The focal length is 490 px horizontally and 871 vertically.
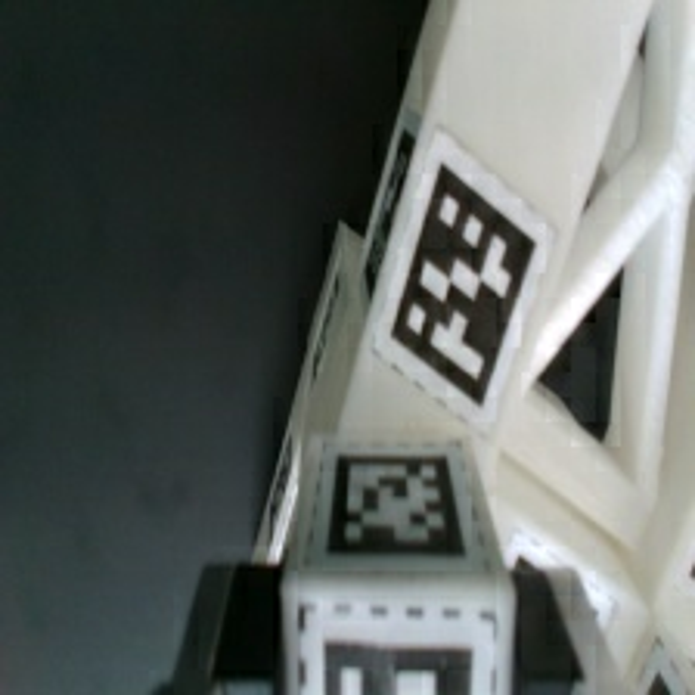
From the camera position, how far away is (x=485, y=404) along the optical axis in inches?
3.75

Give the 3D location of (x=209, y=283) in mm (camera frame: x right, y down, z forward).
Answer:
(-56, -13, 191)

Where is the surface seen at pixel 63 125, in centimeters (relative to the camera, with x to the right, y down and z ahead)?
(-10.5, -4.4, 17.9)

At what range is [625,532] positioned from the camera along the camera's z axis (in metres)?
0.11

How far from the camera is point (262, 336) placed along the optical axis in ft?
0.64

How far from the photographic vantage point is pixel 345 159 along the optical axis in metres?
0.19

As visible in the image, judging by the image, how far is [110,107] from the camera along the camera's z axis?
17.9 cm

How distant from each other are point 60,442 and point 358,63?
14.6 centimetres

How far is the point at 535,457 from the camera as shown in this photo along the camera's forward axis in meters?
0.11

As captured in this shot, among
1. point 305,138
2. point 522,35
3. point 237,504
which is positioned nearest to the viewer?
point 522,35

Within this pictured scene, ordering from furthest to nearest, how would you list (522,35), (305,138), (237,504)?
1. (237,504)
2. (305,138)
3. (522,35)

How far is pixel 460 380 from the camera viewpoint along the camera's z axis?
94mm

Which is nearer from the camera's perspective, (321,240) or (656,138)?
(656,138)

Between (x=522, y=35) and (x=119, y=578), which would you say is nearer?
(x=522, y=35)

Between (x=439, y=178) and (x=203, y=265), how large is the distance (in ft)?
0.41

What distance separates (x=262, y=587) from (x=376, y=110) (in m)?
0.13

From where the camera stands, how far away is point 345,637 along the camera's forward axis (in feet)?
0.21

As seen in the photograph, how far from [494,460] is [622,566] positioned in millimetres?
36

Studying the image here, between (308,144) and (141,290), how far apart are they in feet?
0.24

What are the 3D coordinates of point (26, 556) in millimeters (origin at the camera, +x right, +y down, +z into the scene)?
(-138, 51, 207)

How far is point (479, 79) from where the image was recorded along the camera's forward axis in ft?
0.28

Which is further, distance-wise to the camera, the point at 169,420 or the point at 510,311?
the point at 169,420

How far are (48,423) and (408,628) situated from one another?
18.5 centimetres
